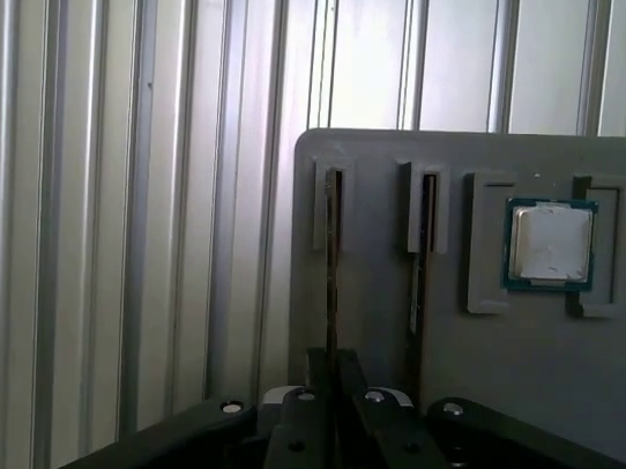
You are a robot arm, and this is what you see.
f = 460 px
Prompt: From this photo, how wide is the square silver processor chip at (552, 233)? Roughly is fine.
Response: Around 3 centimetres, I'd say.

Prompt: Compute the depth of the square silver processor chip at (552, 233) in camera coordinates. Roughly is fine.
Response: Around 18 centimetres.

